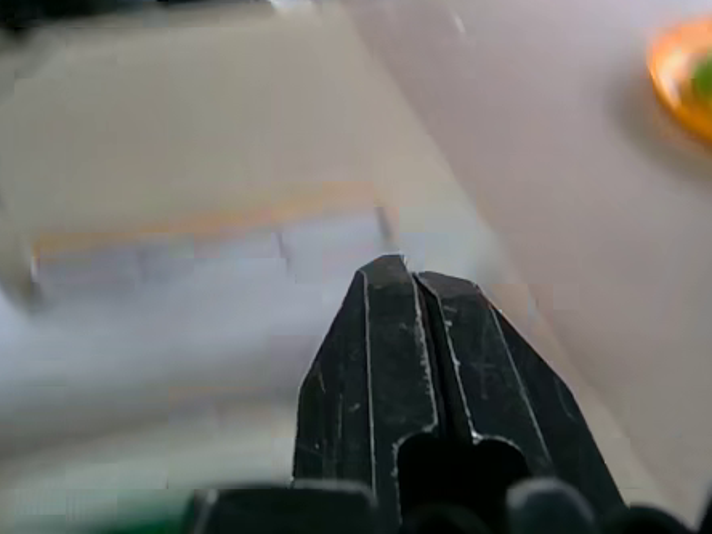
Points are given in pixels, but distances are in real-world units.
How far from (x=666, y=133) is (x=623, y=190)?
0.07 m

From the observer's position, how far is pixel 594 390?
270 millimetres

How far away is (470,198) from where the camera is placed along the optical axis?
37.0 cm

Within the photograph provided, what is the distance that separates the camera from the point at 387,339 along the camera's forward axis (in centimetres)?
7.3

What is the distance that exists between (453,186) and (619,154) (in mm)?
114

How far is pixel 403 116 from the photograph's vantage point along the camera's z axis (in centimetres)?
44.5

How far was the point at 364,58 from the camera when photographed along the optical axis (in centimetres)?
51.3

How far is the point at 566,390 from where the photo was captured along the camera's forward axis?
69mm

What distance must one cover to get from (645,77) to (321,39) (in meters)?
0.26

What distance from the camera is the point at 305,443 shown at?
6.5 centimetres

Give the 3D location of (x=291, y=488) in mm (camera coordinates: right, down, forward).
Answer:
(-6, 21, 61)

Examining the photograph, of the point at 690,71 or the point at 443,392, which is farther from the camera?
the point at 690,71

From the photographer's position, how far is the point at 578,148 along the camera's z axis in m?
0.41

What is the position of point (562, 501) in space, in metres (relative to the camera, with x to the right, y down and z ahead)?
(0.020, 0.022, 0.060)

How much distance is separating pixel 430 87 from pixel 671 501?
333mm

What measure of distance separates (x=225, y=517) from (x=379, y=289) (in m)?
0.04

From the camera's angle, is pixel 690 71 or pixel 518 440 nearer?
pixel 518 440

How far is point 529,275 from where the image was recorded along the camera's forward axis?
32.2 centimetres

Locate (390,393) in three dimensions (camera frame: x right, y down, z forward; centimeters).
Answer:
(0.4, 1.3, 6.6)
